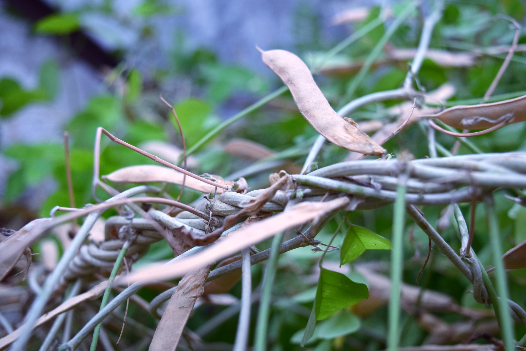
open gripper how much for the tan dried pod at pixel (317, 103) (m)? Number only.

0.009

How far does the tan dried pod at pixel (317, 103) extend at its longest (m)? Number only.

0.051

Work out how far the tan dried pod at pixel (317, 103) is from the camera's viewpoint. [m] Number only.

0.136

